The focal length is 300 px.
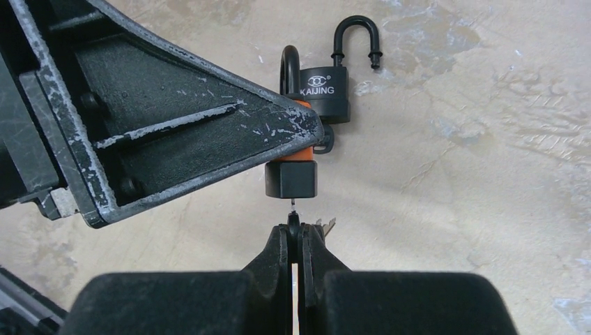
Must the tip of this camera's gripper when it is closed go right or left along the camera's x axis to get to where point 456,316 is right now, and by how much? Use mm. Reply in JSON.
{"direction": "right", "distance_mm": 18}

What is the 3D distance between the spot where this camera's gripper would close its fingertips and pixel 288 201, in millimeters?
157

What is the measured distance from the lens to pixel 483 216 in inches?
9.87

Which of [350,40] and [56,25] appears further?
[350,40]

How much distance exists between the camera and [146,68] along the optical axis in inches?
4.19

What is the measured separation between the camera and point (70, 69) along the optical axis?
0.094 metres

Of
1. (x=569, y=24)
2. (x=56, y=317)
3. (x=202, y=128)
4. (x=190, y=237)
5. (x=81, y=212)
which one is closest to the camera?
(x=81, y=212)

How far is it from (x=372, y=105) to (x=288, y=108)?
0.184m

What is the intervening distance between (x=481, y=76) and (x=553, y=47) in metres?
0.055

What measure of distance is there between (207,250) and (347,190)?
16.8 centimetres

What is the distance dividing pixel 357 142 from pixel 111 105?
217 millimetres

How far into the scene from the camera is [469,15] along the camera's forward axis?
261 mm

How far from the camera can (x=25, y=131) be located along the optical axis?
0.092m

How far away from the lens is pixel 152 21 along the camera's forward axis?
0.371 metres

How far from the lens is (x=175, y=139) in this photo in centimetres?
10.9

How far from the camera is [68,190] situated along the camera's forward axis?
92 millimetres

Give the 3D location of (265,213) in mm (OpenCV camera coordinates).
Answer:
(-37, 43, 312)

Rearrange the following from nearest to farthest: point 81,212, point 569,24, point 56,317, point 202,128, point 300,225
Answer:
point 81,212
point 202,128
point 300,225
point 569,24
point 56,317

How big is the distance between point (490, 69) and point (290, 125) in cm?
22.3

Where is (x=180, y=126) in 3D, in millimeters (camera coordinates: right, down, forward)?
(-42, -16, 105)

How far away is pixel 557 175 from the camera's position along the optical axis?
23.6 centimetres

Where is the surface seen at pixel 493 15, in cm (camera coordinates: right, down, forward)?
(16.4, -13.3, 25.5)

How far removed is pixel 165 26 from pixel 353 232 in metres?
0.326

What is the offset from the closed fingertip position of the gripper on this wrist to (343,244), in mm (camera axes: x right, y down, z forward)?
(42, 43, 138)

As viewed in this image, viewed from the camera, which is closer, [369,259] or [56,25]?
[56,25]

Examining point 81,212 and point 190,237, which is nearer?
point 81,212

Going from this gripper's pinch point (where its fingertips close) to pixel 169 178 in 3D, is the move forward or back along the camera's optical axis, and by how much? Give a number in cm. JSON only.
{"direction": "back", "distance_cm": 3.9}
